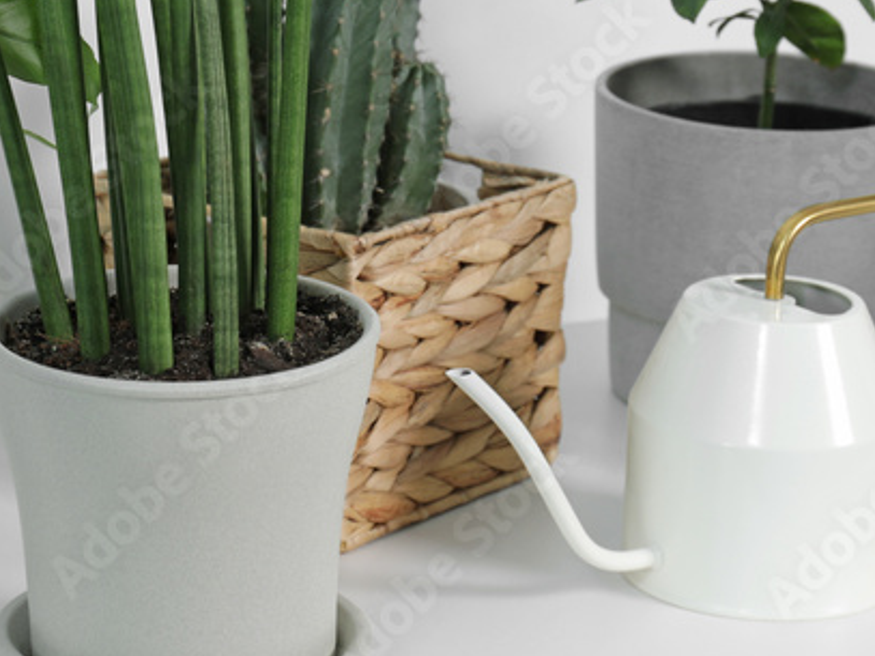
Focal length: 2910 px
[request] If I'm looking through this camera, how far away is the white watering can at (766, 441)? In centimetres, please. A rough figure will do.
[reply] About 134 cm
[request] How far is the wicker basket planter at (446, 328) from the white plant pot at (181, 517)? In centimetres, please. A rough figure will do.
[reply] About 29 cm
[request] Any idea how far pixel (521, 100) is from the white watering can at (766, 441)? In centimetres, please. A rough figure will do.
[reply] About 52 cm
[request] depth of the wicker basket planter at (446, 328)
In centimetres, please. A rough figure will do.
[reply] About 146 cm
